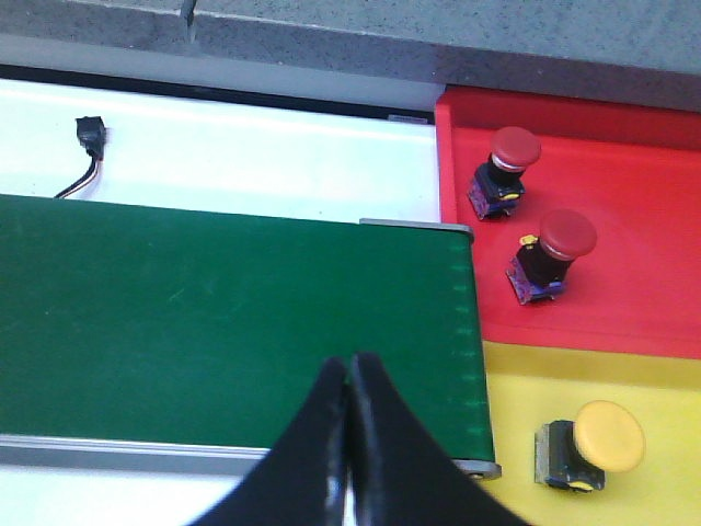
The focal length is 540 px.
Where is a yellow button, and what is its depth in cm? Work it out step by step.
Location: (609, 438)
Edges: (595, 465), (623, 409)
Span in pixels = sqrt((623 - 595)^2 + (465 - 409)^2) = 63 px
Actual span ≈ 3.6 cm
Depth = focal length * actual span / span in pixels = 540 * 3.6 / 63 = 30.9 cm
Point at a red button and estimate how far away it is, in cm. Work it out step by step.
Location: (515, 145)
Edges: (492, 147), (540, 147)
Span in pixels = 540 - 492 = 48 px
Actual span ≈ 3.6 cm
Depth = focal length * actual span / span in pixels = 540 * 3.6 / 48 = 40.5 cm
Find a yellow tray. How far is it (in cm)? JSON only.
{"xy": [539, 384], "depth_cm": 38.4}
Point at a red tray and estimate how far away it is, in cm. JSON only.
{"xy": [621, 164], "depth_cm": 51.1}
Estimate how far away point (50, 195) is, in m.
0.43
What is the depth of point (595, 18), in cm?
47.2
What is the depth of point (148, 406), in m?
0.29
